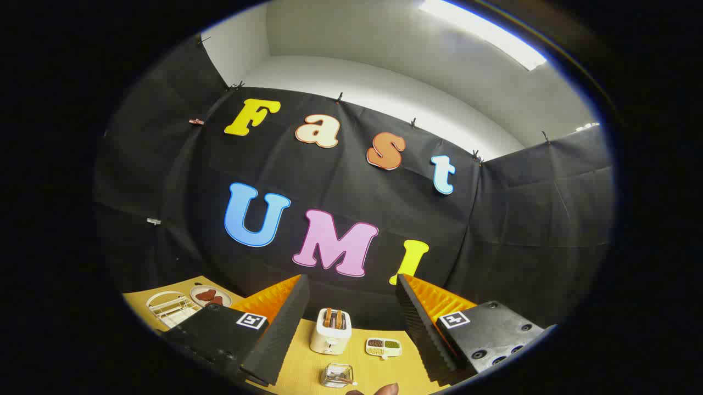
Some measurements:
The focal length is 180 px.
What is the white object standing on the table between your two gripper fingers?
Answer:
a toaster
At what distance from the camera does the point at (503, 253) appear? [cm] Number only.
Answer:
71
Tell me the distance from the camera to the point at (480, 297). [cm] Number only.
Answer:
69
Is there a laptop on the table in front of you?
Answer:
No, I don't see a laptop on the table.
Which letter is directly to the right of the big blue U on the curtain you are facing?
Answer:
the pink M
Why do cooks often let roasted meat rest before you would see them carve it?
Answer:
Resting lets the juices settle back through the meat, so less runs out when it is cut.
